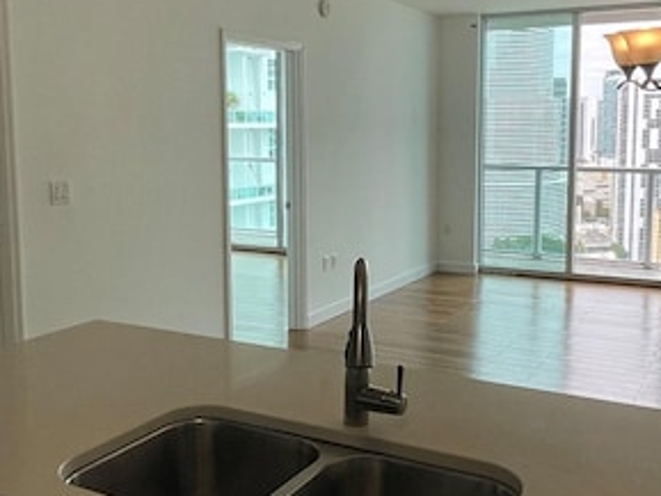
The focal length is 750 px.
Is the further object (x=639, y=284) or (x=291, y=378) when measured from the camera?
(x=639, y=284)

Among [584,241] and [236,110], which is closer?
[584,241]

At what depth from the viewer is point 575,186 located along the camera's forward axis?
24.0ft

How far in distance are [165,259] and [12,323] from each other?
99cm

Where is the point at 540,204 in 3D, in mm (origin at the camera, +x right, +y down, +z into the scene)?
(2137, -448, 7504)

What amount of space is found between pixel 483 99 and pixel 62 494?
272 inches

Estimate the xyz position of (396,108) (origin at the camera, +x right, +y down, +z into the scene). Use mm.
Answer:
(614, -1285, 6772)

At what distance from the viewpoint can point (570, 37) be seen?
279 inches

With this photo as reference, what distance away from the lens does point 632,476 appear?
4.24ft

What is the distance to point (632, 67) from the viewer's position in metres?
2.98

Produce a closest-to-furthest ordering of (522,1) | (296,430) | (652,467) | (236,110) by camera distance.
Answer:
(652,467) → (296,430) → (522,1) → (236,110)

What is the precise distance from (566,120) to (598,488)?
21.3 ft

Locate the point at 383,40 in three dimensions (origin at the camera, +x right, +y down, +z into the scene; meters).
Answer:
(0.46, -1.82, 6.42)

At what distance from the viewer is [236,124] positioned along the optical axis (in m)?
8.96

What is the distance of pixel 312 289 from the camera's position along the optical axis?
5653 mm

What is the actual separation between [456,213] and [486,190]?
391mm

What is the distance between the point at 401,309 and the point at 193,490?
15.5ft

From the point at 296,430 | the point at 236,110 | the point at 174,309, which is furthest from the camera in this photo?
the point at 236,110

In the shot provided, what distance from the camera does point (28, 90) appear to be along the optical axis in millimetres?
3281

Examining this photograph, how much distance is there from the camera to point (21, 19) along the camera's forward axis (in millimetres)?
3233

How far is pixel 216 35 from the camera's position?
4.36 m

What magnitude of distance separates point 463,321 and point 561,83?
2850 mm

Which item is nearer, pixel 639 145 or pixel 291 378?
pixel 291 378
